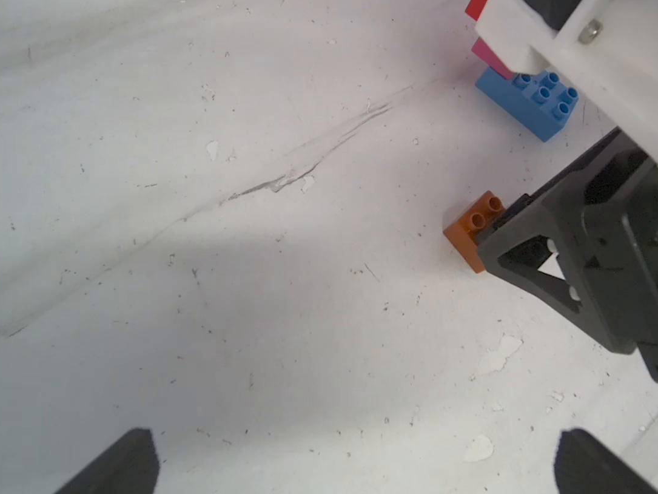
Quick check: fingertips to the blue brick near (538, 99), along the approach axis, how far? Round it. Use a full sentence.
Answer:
The fingertips would draw level with the blue brick near (538, 99) after a forward move of 21 centimeters.
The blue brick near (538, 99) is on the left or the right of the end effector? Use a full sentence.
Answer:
The lateral correction needed for the blue brick near (538, 99) is to the right.
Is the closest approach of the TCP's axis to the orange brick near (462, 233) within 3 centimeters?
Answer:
Nope
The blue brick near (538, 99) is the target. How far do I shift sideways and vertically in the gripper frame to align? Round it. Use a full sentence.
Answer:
The in-plane displacement from the gripper axis to the blue brick near (538, 99) amounts to 12 centimeters right and 3 centimeters up.
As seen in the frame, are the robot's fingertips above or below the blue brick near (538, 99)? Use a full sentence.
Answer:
In the frame, the robot's fingertips are below the blue brick near (538, 99).
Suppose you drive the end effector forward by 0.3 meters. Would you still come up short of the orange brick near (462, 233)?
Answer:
Nope
